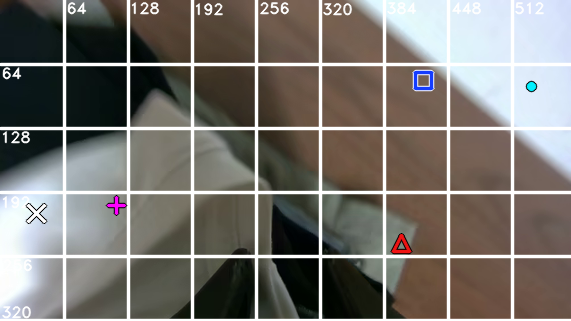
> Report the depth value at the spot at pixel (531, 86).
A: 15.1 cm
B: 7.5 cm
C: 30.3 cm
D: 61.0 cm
C
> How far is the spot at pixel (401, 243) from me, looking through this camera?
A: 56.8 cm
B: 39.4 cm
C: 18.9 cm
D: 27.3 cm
C
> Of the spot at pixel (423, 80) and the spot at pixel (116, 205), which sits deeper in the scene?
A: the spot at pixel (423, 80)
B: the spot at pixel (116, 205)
A
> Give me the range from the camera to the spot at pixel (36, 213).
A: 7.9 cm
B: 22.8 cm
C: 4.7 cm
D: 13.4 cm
D
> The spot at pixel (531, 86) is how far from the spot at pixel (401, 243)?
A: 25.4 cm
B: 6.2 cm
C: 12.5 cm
A
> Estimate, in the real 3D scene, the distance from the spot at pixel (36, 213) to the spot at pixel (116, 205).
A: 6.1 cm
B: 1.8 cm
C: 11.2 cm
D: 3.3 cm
D
